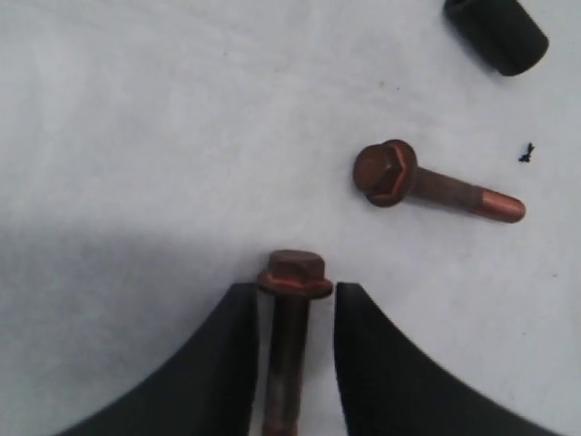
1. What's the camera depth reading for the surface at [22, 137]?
94 millimeters
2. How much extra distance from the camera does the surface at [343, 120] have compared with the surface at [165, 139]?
22 millimeters
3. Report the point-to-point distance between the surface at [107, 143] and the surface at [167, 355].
53 millimeters
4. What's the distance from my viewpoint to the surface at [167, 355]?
111 millimeters
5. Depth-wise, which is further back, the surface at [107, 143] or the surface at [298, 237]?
the surface at [298, 237]
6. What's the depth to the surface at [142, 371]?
108 millimeters
